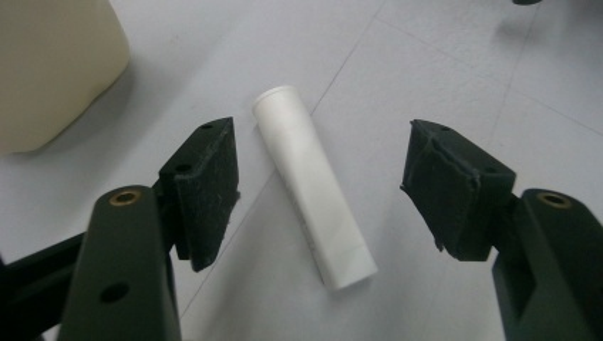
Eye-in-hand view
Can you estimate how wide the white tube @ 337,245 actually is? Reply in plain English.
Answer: I'd estimate 2.0 centimeters.
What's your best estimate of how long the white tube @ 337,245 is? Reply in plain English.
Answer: I'd say 8.8 centimeters.
